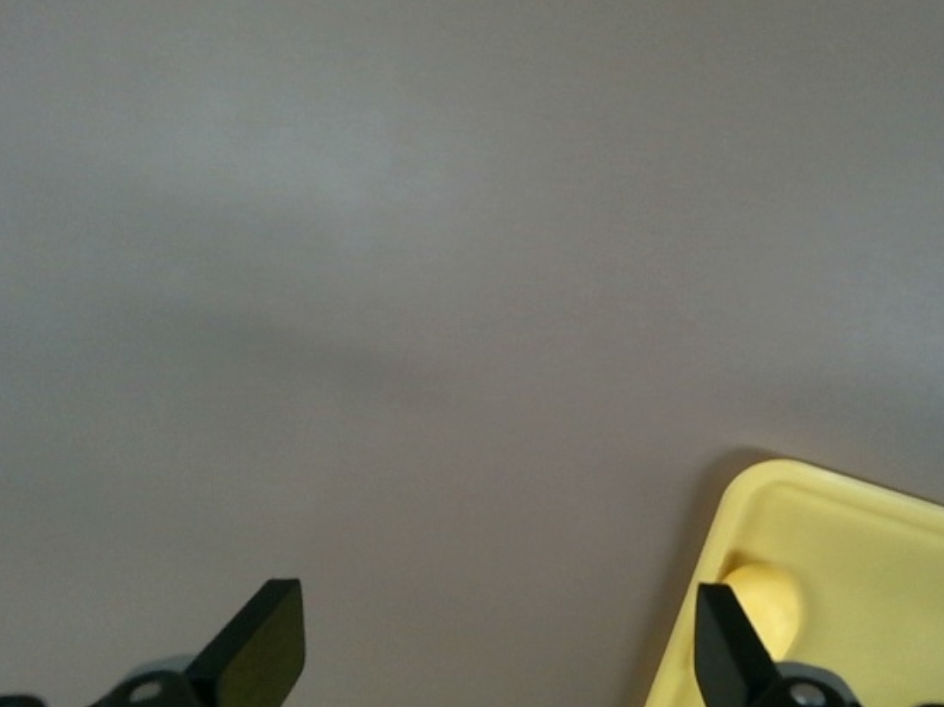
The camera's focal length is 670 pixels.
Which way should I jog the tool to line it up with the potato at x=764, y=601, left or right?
Right
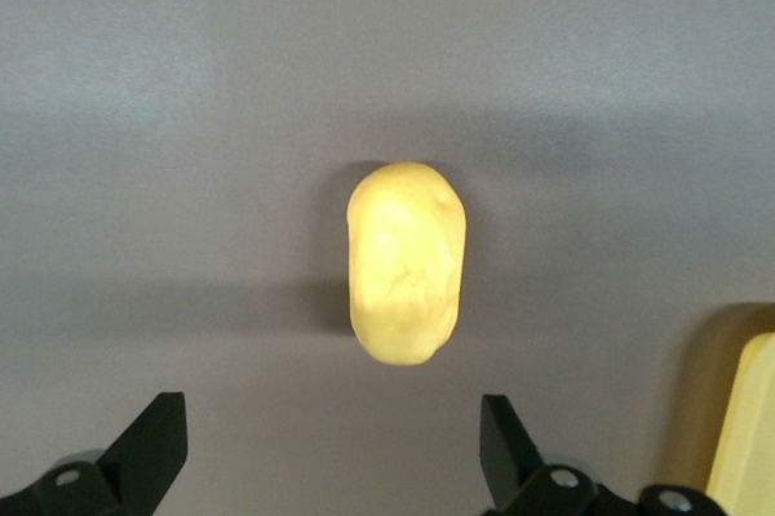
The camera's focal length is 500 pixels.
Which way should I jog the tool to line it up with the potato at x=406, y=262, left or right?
Right
